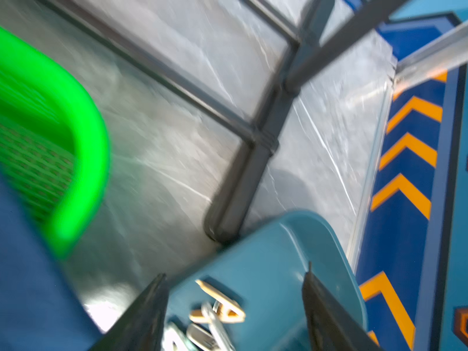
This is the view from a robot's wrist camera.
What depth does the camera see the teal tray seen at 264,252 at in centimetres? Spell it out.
Twenty-five centimetres.

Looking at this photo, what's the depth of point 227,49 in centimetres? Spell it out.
Twenty-seven centimetres.

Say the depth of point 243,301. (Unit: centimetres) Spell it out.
Twenty-four centimetres.

